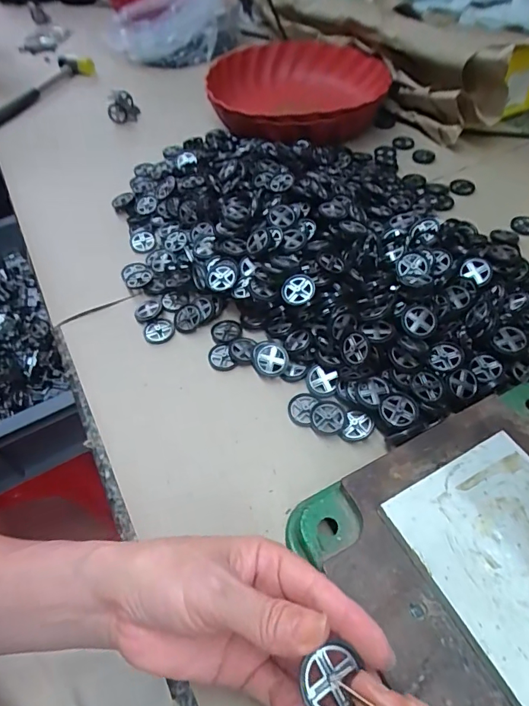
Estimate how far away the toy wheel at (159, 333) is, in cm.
40.1
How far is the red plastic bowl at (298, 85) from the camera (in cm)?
63.1
